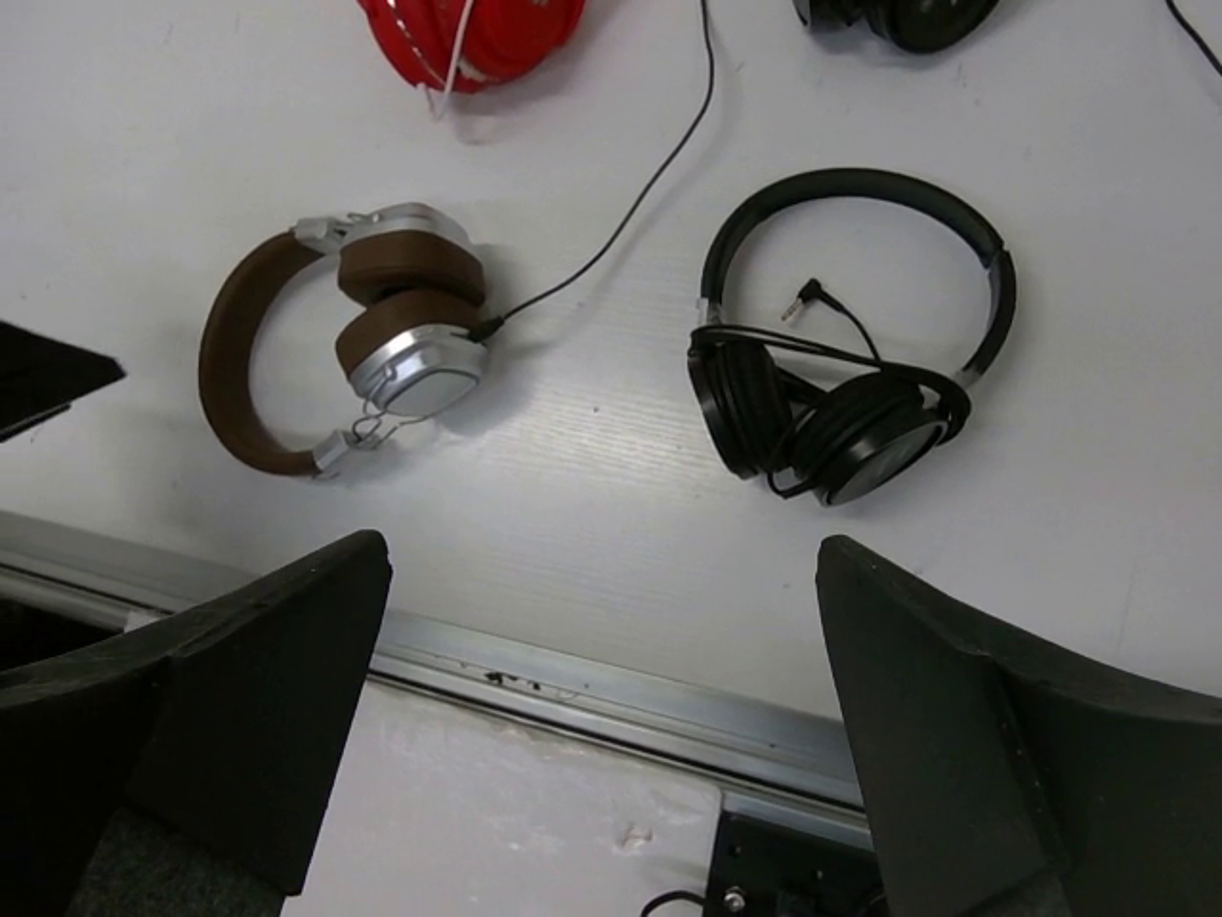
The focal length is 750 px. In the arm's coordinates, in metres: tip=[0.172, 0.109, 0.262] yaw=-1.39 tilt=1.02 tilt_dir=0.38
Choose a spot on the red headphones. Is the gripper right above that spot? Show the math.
Red headphones: at (510, 33)
Spot straight below the gripper: (772, 547)
Error right in the picture ≈ -0.130 m
Error up in the picture ≈ 0.279 m
Picture right, in the arm's axes = (cos(yaw), sin(yaw)) = (cos(-1.39), sin(-1.39)) = (0.180, -0.984)
Picture up, in the arm's axes = (-sin(yaw), cos(yaw)) = (0.984, 0.180)
Move = error right · picture right + error up · picture up = -0.130 · (0.180, -0.984) + 0.279 · (0.984, 0.180) = (0.251, 0.178) m
Target = tip + move = (0.172, 0.109) + (0.251, 0.178) = (0.423, 0.287) m
Length of the move = √(0.251² + 0.178²) = 0.308 m
Lined up (within 0.02 m)? 0.308 ≥ 0.02, so no
